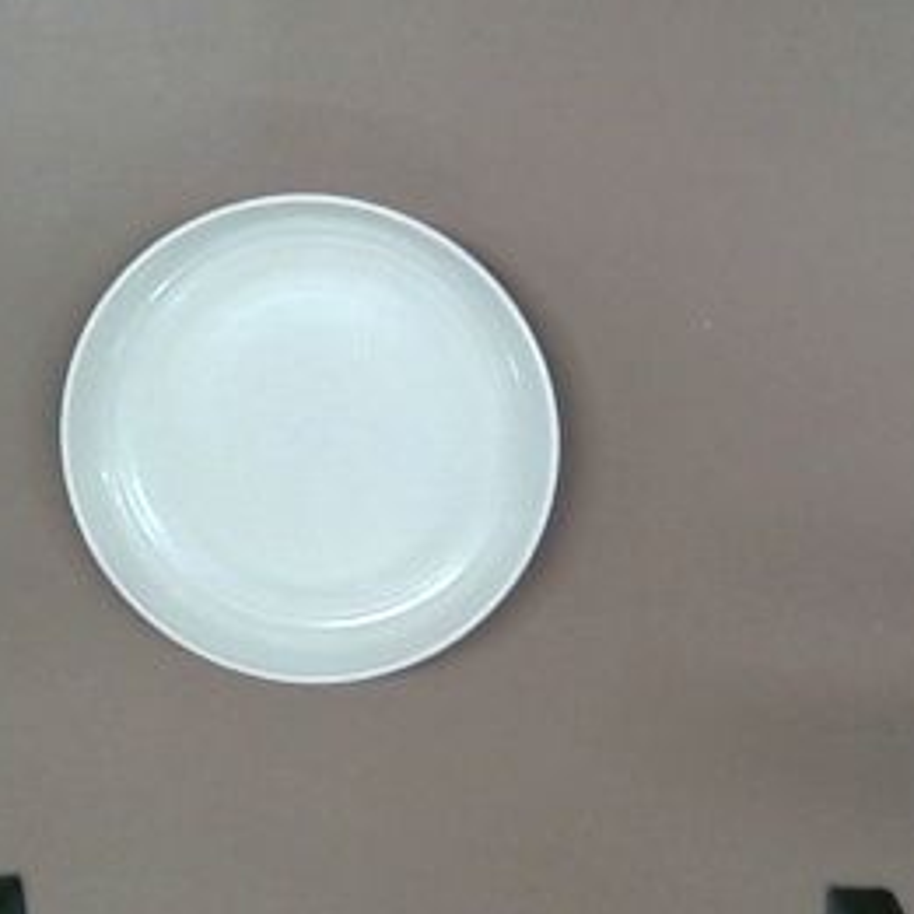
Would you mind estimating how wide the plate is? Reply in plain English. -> 199 millimetres, roughly.
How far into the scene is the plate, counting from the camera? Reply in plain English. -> It's 554 millimetres away.
